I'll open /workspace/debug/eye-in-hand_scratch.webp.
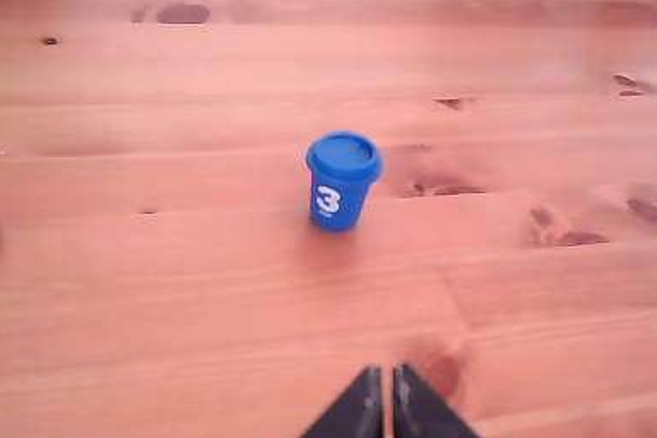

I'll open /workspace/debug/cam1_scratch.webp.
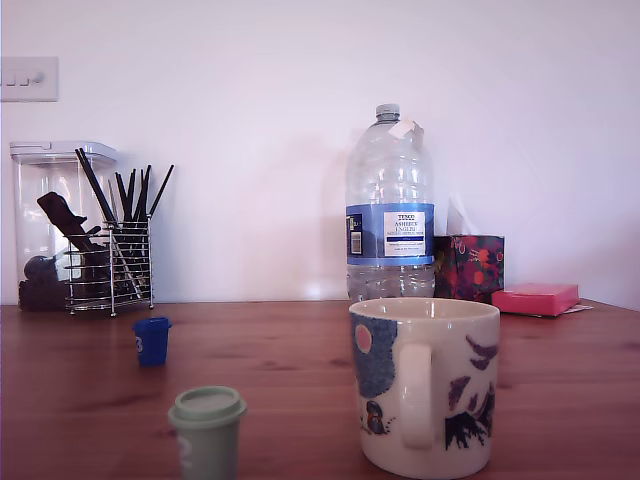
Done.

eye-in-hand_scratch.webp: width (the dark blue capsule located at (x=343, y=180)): 3 cm.
